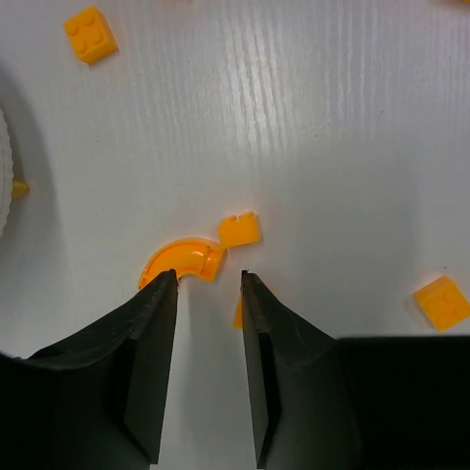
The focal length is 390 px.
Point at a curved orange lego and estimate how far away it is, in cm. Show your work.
Position in the image: (196, 257)
Edges: (147, 265), (222, 257)
Size in the image = √((222 − 147)² + (265 − 257)²) = 75 px
True size ≈ 3.5 cm
Distance = focal length × true size ÷ size in the image = 390 × 3.5 ÷ 75 = 18.2 cm
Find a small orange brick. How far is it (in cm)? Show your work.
Position in the image: (442, 303)
Edges: (430, 284), (456, 323)
Size in the image = √((456 − 430)² + (323 − 284)²) = 47 px
True size ≈ 1.8 cm
Distance = focal length × true size ÷ size in the image = 390 × 1.8 ÷ 47 = 14.9 cm
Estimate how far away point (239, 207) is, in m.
0.167
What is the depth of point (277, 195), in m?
0.164
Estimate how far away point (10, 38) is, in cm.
17.2
